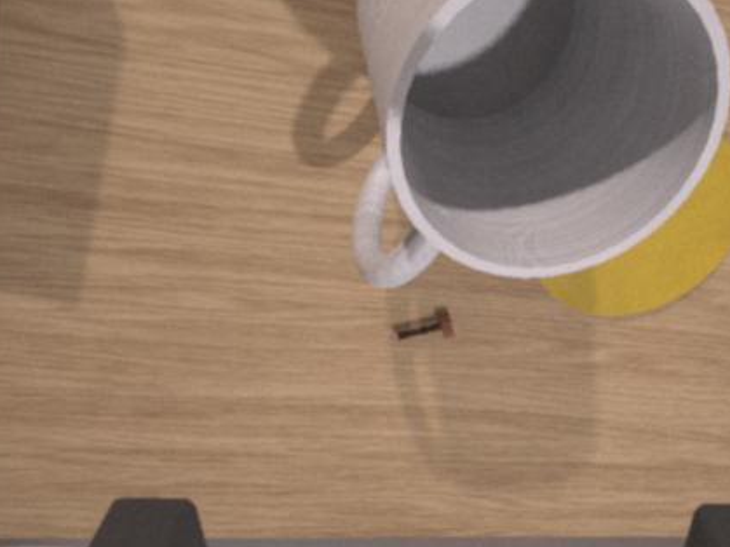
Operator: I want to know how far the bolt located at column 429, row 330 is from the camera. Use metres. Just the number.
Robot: 0.301
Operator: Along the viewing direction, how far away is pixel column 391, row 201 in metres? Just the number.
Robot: 0.270
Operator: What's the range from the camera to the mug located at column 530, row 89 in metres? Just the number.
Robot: 0.241
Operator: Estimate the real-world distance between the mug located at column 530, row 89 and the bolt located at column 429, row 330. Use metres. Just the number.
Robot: 0.117
